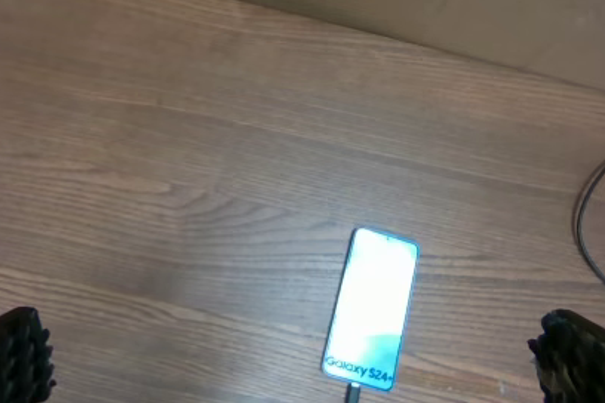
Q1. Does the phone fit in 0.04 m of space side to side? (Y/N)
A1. N

